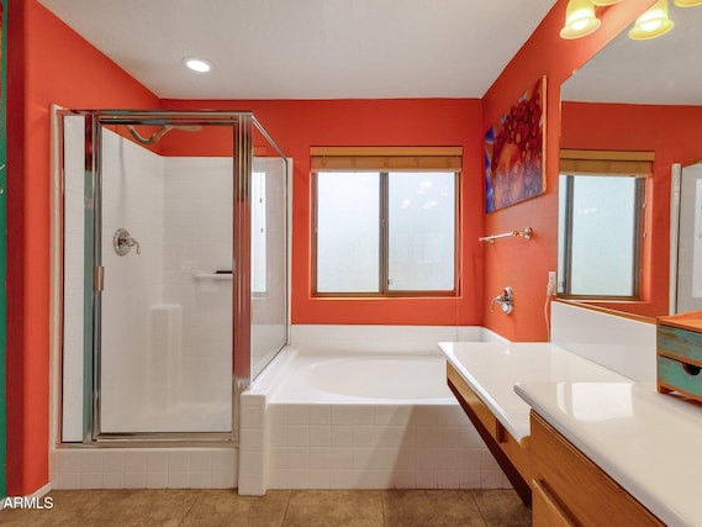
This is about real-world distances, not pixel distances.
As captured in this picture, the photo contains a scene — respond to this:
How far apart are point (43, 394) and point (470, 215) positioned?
2693mm

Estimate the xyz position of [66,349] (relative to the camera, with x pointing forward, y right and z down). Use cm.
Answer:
(178, -140, 43)

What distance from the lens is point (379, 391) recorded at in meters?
2.36

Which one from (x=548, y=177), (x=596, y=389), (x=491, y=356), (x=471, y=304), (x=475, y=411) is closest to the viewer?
(x=596, y=389)

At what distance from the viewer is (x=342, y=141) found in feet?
8.57

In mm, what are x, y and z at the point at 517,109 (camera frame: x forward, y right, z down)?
(1963, 937, -864)

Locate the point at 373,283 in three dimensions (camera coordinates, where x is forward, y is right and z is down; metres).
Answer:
(2.73, 0.18, 0.15)

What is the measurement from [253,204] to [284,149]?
3.20 ft

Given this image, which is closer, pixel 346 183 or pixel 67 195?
pixel 67 195

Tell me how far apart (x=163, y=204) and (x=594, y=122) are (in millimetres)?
2603

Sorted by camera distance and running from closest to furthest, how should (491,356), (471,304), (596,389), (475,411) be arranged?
(596,389) < (475,411) < (491,356) < (471,304)

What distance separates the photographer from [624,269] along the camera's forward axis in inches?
46.3

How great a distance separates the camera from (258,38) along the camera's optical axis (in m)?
1.94

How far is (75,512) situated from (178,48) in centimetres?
238

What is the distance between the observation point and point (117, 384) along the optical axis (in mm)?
2078

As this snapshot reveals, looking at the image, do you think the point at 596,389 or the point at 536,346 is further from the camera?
the point at 536,346

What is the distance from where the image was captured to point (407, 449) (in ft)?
5.60

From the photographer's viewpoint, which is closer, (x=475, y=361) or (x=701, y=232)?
(x=701, y=232)

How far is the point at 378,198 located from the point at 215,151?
1237 millimetres

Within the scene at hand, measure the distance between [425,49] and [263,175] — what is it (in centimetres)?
116

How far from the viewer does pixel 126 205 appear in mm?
2194

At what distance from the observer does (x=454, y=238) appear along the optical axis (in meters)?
2.69

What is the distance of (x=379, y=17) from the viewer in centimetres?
175
